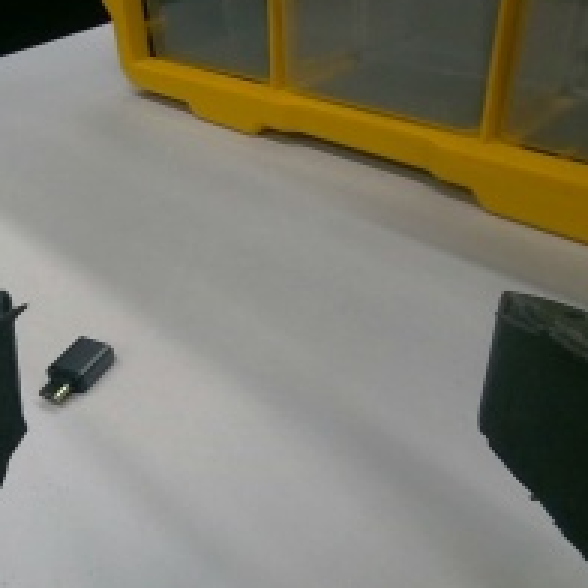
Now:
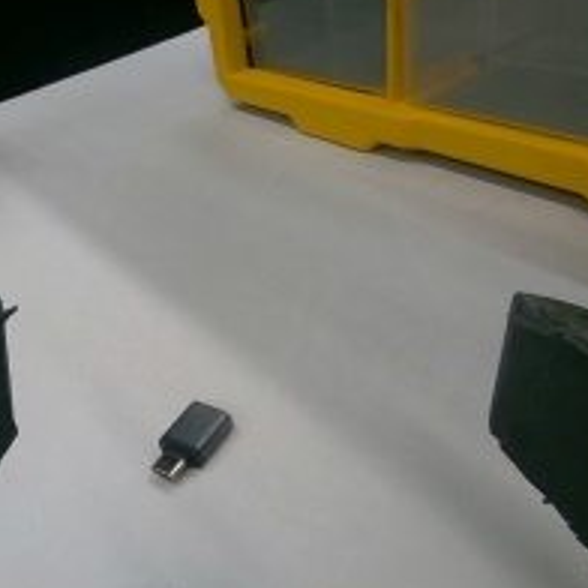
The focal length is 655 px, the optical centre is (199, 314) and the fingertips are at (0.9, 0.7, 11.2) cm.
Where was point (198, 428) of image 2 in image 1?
[82, 358]
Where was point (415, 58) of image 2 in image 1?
[294, 51]
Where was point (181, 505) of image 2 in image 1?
[69, 426]
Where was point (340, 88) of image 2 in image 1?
[228, 76]
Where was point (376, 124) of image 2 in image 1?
[261, 109]
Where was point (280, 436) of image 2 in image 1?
[163, 371]
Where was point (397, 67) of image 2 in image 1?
[278, 58]
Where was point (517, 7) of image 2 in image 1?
[385, 13]
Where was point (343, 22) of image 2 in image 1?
[239, 21]
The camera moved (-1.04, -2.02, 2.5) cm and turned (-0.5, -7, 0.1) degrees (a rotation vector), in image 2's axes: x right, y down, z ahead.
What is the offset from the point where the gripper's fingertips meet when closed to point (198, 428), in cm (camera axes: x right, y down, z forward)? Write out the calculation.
In image 1: (82, 358)
Lens distortion: small
Corrected for the turn = (82, 358) rotated by (0.5, 7, -0.1) degrees = (163, 352)
Parallax in y = 352 − 428 = -76 px
Pixels from centre = 352 − 314 = 38 px
Depth = (focal length × move down − pixels from centre × move ahead) ÷ parallax = (655 × (-2.02) − 38 × 2.5) ÷ (-76) = (-1323.1 − 95) ÷ (-76) = -1418.1 ÷ (-76) = 18.7 cm
Right of the camera = (x − centre x) × depth ÷ focal length = (198 − 199) × 18.7 ÷ 655 = 0.0 cm
Down from the camera = (y − centre y) × depth ÷ focal length = (428 − 314) × 18.7 ÷ 655 = 3.3 cm
From the fingertips = (right, down, depth) − fingertips = (0.0, 3.3, 18.7) − (0.9, 0.7, 11.2) = (-0.9, 2.6, 7.5) cm
Would closing now pinch that exact spot? no
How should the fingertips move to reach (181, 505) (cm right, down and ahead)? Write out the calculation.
In image 1: (69, 426)
Lens distortion: small
Corrected for the turn = (69, 426) rotated by (0.5, 7, -0.1) degrees = (151, 418)
Parallax in y = 418 − 505 = -87 px
Pixels from centre = 418 − 314 = 104 px
Depth = (focal length × move down − pixels from centre × move ahead) ÷ parallax = (655 × (-2.02) − 104 × 2.5) ÷ (-87) = (-1323.1 − 260) ÷ (-87) = -1583.1 ÷ (-87) = 18.2 cm
Right of the camera = (x − centre x) × depth ÷ focal length = (181 − 199) × 18.2 ÷ 655 = -0.5 cm
Down from the camera = (y − centre y) × depth ÷ focal length = (505 − 314) × 18.2 ÷ 655 = 5.3 cm
From the fingertips = (right, down, depth) − fingertips = (-0.5, 5.3, 18.2) − (0.9, 0.7, 11.2) = (-1.4, 4.6, 7.0) cm
Would closing now pinch that exact spot? no
